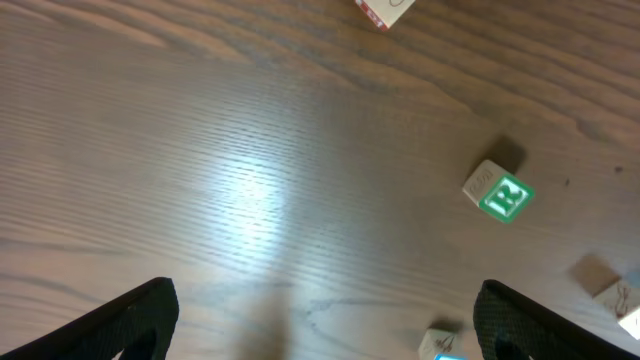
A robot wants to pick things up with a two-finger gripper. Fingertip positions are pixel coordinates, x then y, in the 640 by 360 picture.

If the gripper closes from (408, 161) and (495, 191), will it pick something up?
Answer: No

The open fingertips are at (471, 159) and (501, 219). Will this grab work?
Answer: Yes

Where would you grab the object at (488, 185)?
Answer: [[457, 208], [528, 163]]

